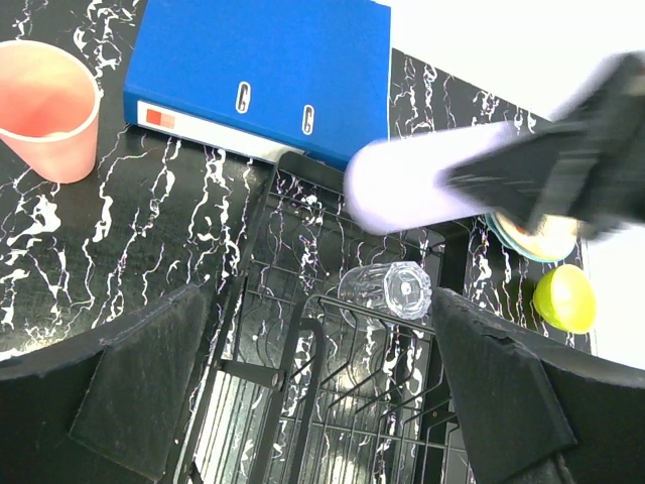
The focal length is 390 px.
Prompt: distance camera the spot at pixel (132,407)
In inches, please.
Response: roughly 3.6 inches

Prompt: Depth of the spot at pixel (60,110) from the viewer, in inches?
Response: roughly 15.3 inches

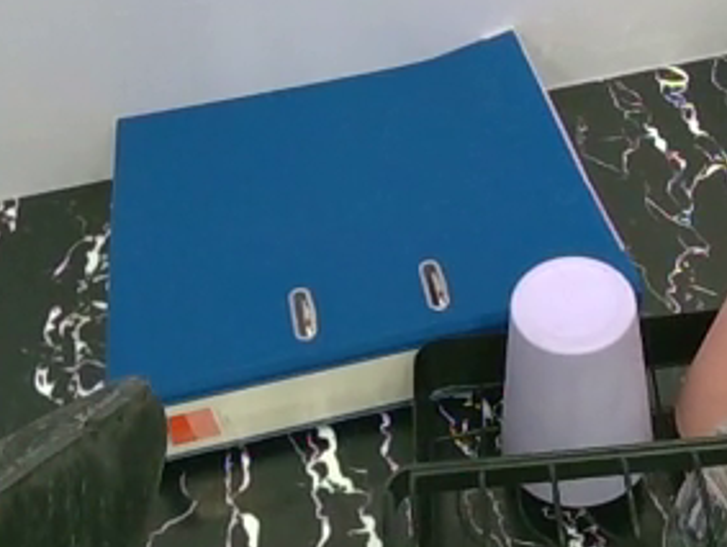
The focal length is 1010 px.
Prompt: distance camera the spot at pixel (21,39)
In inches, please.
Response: roughly 28.4 inches

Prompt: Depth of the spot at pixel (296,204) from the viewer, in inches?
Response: roughly 26.5 inches

